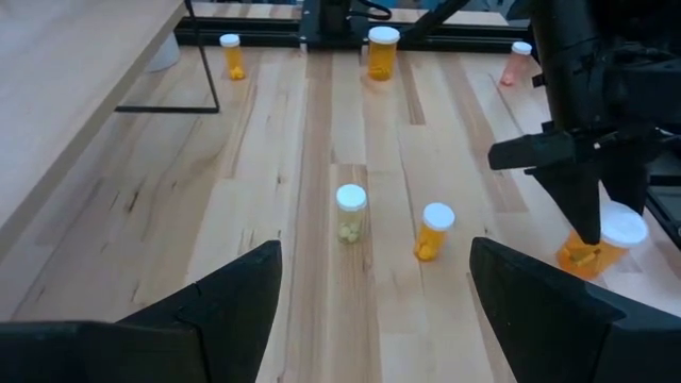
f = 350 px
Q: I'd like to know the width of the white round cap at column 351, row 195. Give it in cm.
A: 2.6 cm
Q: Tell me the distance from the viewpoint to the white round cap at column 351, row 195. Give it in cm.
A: 30.6 cm
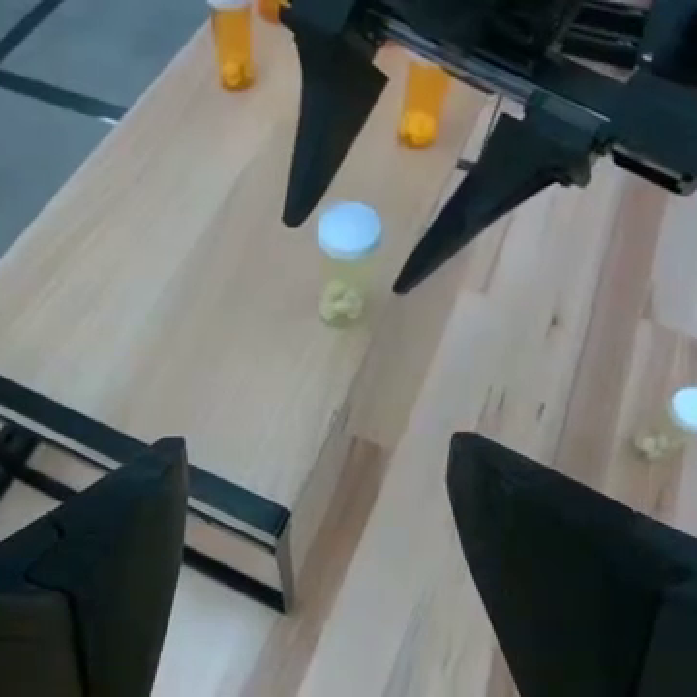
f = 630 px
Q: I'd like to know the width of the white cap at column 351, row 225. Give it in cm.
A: 2.5 cm
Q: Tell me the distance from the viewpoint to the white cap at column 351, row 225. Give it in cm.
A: 25.5 cm
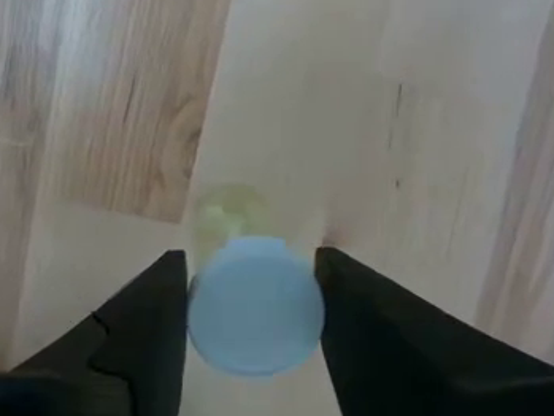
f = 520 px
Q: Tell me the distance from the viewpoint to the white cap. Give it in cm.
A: 9.3 cm
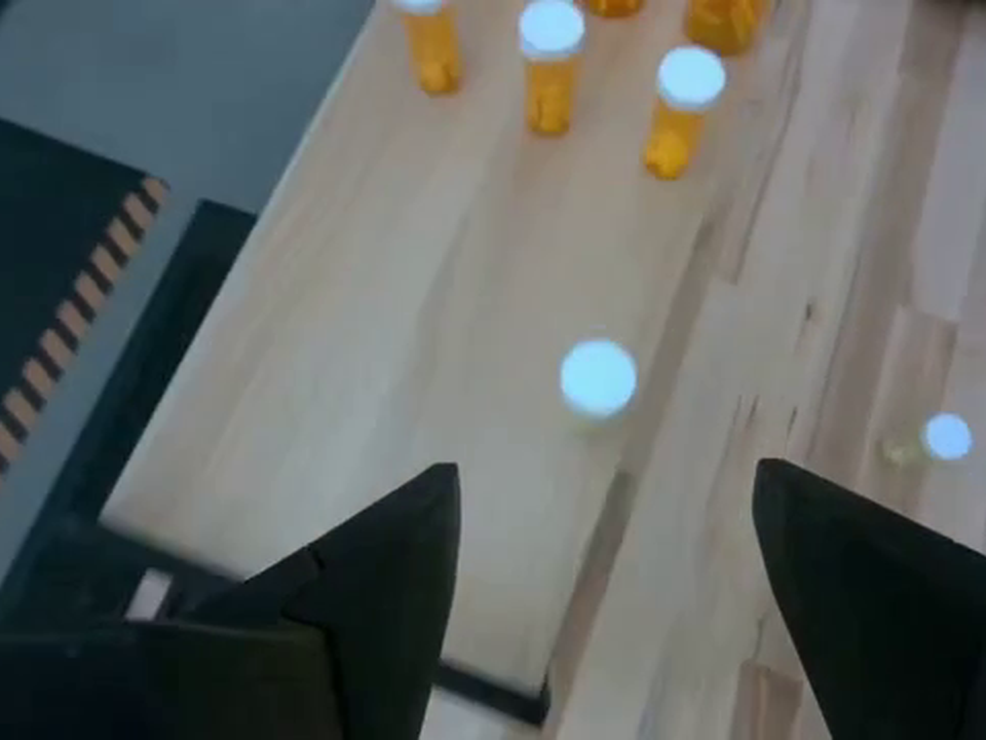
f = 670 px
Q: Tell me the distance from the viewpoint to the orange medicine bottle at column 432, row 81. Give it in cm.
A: 32.4 cm
